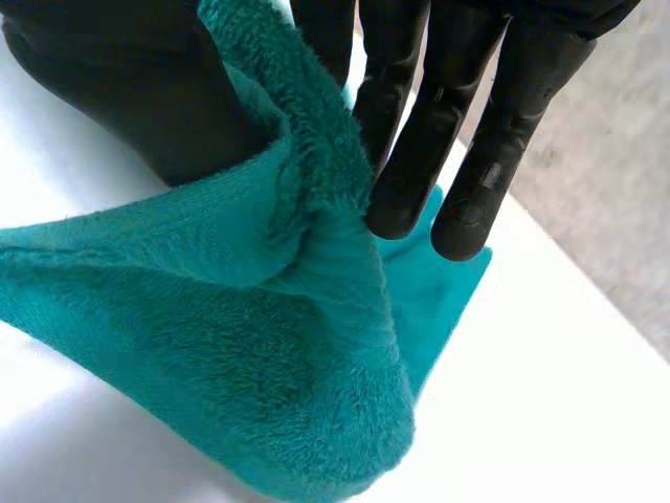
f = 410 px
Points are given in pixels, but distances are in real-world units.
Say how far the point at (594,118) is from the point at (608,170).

0.067m

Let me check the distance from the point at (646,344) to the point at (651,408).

0.141m

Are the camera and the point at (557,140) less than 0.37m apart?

No

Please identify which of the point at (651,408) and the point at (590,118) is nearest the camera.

The point at (651,408)

